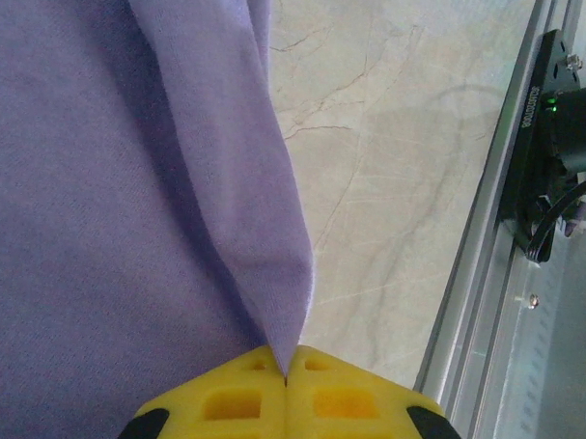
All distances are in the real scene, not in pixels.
How long would a straight line from point <236, 71> to point <153, 181> be? -> 0.042 meters
Checking: how far is point <428, 250> from my camera right now? -> 0.200 meters
Distance between point <428, 250> and point <348, 189> please -> 0.066 meters
Estimate how far from the lens point <223, 344> is. -> 0.117 meters
If you stretched a string from point <223, 344> straight to point <386, 146>, how long would it be? -> 0.118 meters
Depth to point <236, 71>, please. -> 0.117 meters
Estimate how far from the lens point <386, 146> is. -> 0.181 meters
